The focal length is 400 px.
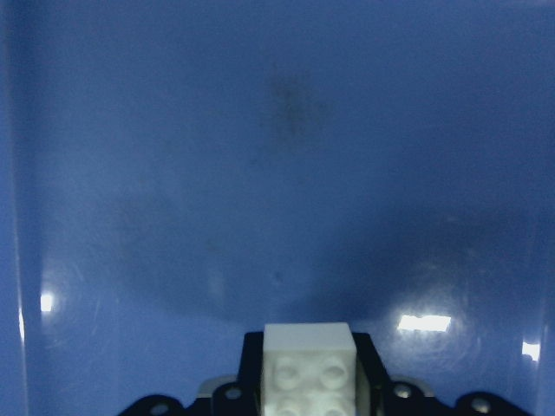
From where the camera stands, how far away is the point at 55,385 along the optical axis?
176 mm

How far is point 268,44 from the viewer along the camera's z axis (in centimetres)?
15.4

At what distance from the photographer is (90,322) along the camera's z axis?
172 mm

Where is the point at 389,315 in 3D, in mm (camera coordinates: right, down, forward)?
(45, 44, 166)

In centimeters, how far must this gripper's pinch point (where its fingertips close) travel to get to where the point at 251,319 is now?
2.8

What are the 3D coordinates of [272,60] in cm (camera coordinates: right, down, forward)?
(-0.3, -5.8, 15.5)

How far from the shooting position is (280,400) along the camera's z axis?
14.2 centimetres

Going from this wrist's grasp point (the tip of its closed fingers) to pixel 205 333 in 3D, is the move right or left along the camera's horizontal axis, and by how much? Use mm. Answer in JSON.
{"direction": "left", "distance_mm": 44}

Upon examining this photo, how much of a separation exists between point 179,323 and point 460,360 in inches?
4.70

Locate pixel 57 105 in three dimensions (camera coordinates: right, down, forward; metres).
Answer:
(-0.089, -0.042, 0.160)

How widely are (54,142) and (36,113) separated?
1.3cm

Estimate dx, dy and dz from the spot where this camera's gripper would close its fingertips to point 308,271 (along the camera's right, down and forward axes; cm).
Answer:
(-0.1, -3.2, 0.5)

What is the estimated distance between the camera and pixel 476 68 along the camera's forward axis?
0.153 meters

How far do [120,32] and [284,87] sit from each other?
2.63 inches

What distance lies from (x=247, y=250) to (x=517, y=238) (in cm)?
10.8

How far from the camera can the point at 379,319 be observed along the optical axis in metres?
0.167

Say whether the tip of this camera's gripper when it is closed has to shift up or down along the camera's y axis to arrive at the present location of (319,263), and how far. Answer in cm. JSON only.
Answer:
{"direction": "up", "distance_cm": 3.6}

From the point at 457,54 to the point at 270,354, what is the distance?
0.131 meters

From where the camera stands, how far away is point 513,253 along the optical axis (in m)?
0.161

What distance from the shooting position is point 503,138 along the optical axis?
0.156 metres

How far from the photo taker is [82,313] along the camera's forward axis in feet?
0.562
